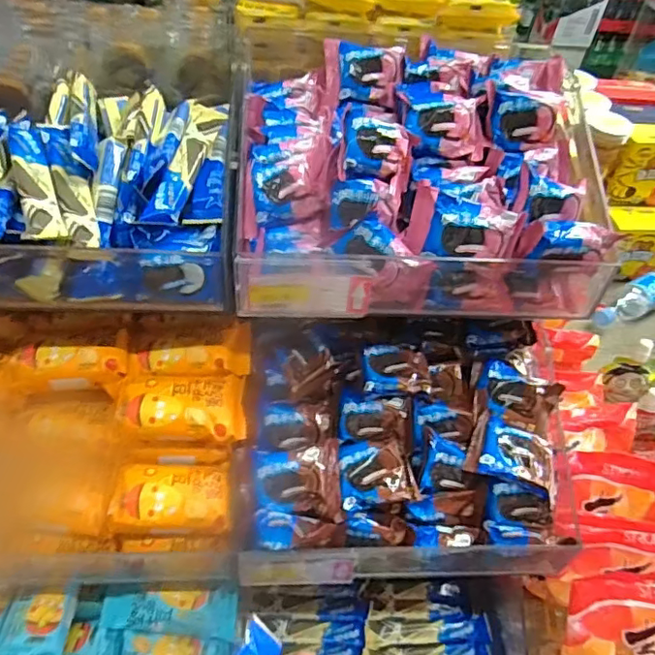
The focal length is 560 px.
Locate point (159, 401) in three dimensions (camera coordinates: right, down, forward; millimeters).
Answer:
(-137, 60, 453)

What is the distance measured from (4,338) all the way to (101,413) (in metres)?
0.141

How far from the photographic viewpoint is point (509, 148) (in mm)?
484

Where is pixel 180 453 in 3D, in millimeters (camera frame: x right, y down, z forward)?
(-128, 111, 487)

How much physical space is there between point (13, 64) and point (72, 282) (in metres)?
0.329

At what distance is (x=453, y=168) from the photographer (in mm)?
481

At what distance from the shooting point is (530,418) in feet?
1.682

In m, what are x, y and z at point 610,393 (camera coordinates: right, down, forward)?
(0.385, 0.090, 0.756)

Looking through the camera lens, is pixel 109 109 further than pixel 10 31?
No

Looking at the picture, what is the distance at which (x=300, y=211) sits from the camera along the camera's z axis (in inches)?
18.19

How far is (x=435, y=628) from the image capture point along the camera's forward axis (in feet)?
2.133

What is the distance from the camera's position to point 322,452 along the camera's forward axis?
1.546ft

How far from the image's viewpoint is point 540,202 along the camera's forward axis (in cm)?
43.2

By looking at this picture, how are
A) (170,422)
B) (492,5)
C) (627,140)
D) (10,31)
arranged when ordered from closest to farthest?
(170,422) → (492,5) → (10,31) → (627,140)

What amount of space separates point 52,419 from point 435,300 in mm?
341

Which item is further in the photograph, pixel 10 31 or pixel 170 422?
pixel 10 31

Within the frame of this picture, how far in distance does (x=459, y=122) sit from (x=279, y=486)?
0.341 metres

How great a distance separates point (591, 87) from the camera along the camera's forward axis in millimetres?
1032

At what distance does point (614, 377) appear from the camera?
746 mm

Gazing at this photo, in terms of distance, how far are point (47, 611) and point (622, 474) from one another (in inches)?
22.15

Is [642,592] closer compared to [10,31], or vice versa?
[642,592]

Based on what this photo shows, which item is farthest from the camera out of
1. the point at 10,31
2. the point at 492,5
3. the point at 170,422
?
the point at 10,31
